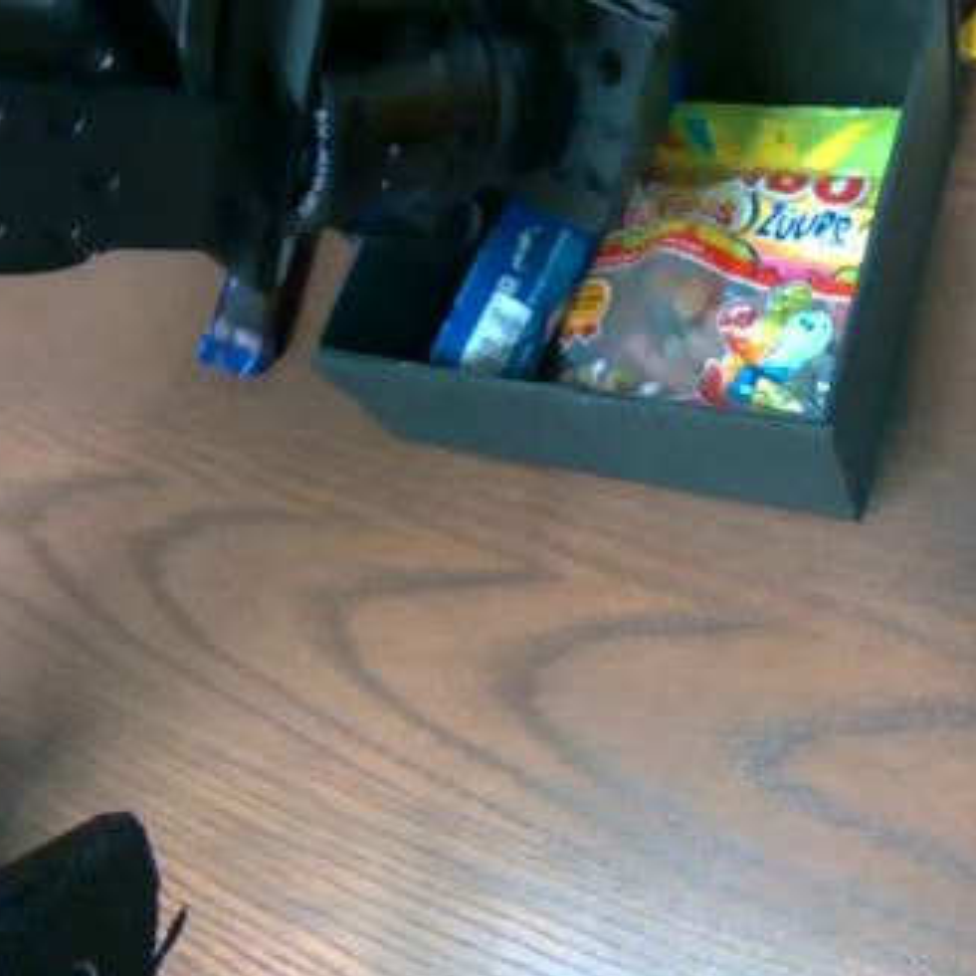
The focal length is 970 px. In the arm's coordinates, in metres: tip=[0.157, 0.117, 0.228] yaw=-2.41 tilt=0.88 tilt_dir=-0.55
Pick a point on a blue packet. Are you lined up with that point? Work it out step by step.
Blue packet: pixel (538, 252)
Going straight down, the gripper lands at: (864, 924)
Error right in the picture: about -0.104 m
Error up in the picture: about 0.257 m
Picture right, in the arm's axes = (cos(yaw), sin(yaw)) = (cos(-2.41), sin(-2.41)) = (-0.744, -0.668)
Picture up, in the arm's axes = (-sin(yaw), cos(yaw)) = (0.668, -0.744)
Move = error right * picture right + error up * picture up = -0.104 * (-0.744, -0.668) + 0.257 * (0.668, -0.744) = (0.249, -0.122) m
Target = tip + move = (0.157, 0.117) + (0.249, -0.122) = (0.406, -0.005) m
Length of the move = sqrt(0.249^2 + (-0.122)^2) = 0.277 m
Lined up (within 0.02 m)? 0.277 >= 0.02, so no
